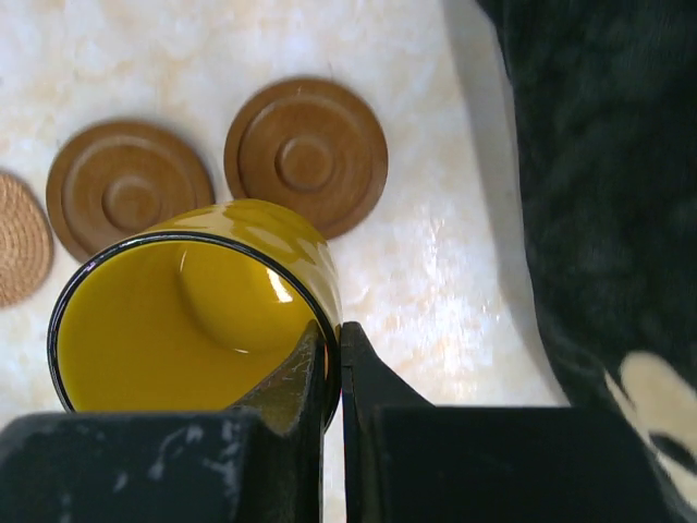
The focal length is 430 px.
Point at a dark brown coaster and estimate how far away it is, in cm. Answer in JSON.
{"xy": [306, 147], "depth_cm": 28.5}
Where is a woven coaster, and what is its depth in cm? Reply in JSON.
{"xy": [25, 233], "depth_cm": 29.1}
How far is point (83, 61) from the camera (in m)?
0.28
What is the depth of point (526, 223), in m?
0.28
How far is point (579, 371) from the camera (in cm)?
26.4
